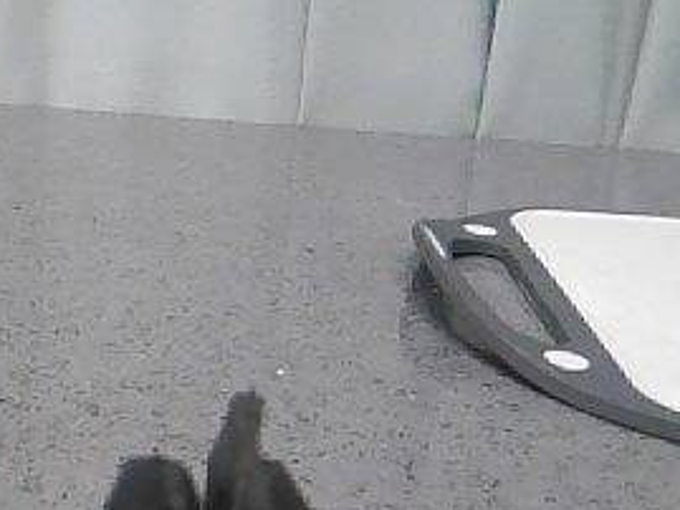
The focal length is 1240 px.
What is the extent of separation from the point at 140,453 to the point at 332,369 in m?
0.092

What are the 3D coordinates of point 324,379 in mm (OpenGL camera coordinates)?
(-5, -42, -417)

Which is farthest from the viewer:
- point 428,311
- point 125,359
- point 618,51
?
point 618,51

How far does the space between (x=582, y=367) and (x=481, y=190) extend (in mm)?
251

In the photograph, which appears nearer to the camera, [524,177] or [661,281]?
[661,281]

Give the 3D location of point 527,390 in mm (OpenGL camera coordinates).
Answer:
(63, -46, -428)

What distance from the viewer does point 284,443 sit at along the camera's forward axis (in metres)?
0.371

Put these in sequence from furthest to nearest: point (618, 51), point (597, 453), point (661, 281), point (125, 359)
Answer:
1. point (618, 51)
2. point (661, 281)
3. point (125, 359)
4. point (597, 453)

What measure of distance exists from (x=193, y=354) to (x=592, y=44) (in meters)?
0.447

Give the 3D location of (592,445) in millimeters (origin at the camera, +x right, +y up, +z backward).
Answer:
(78, -59, -394)

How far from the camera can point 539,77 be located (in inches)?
31.08

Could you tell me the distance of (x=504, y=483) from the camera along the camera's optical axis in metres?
0.362

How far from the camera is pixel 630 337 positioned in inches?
18.40

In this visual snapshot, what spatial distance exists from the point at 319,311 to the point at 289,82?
0.324 m

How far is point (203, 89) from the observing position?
769 mm

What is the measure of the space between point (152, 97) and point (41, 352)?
37.8 centimetres

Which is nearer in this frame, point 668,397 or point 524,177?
point 668,397

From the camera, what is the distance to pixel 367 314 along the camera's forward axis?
1.574 feet

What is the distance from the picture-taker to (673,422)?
40.1cm

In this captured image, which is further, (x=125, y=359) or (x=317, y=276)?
(x=317, y=276)

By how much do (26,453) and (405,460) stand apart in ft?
0.363

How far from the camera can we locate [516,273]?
53.7 cm

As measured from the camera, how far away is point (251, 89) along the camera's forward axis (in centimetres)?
77.2
